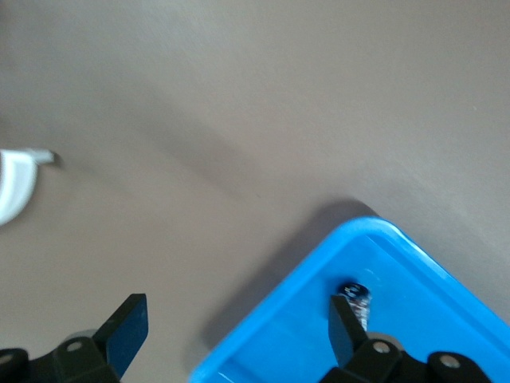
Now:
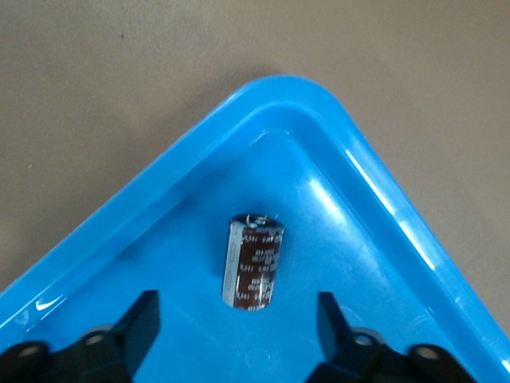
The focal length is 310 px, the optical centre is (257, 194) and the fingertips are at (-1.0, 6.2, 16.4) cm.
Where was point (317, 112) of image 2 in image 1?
[384, 233]
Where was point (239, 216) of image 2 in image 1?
[340, 286]
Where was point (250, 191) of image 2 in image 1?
[346, 270]
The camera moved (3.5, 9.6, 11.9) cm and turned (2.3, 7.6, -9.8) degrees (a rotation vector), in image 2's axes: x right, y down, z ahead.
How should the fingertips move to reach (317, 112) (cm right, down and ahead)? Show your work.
Match in image 1: (384, 233)
Lens distortion: small
With the camera's turn undone = (384, 233) rotated by (-2.3, -7.6, 9.8) degrees = (330, 261)
Shift in y = 261 - 112 = 149 px
Pixels from centre = 261 - 194 = 67 px
Depth = (focal length * move down - pixels from centre * move ahead) / shift = (310 * 9.6 - 67 * 11.9) / 149 = (2976 - 797.3) / 149 = 2178.7 / 149 = 14.6 cm
Right of the camera = (x - centre x) * depth / focal length = (317 - 257) * 14.6 / 310 = 2.8 cm
Down from the camera = (y - centre y) * depth / focal length = (112 - 194) * 14.6 / 310 = -3.9 cm
From the fingertips = (right, down, depth) - fingertips = (2.8, -3.9, 14.6) - (-1.0, 6.2, 16.4) = (3.8, -10.1, -1.8) cm
Between the fingers? no
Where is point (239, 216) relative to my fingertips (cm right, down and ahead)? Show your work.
Match in image 1: (340, 286)
Lens distortion: small
With the camera's turn undone = (340, 286) rotated by (-2.3, -7.6, 9.8) degrees = (281, 307)
Shift in y = 307 - 216 = 91 px
Pixels from centre = 307 - 194 = 113 px
Depth = (focal length * move down - pixels from centre * move ahead) / shift = (310 * 9.6 - 113 * 11.9) / 91 = (2976 - 1344.7) / 91 = 1631.3 / 91 = 17.9 cm
Right of the camera = (x - centre x) * depth / focal length = (239 - 257) * 17.9 / 310 = -1.0 cm
Down from the camera = (y - centre y) * depth / focal length = (216 - 194) * 17.9 / 310 = 1.3 cm
From the fingertips = (right, down, depth) - fingertips = (-1.0, 1.3, 17.9) - (-1.0, 6.2, 16.4) = (0.0, -4.9, 1.5) cm
Between the fingers? no
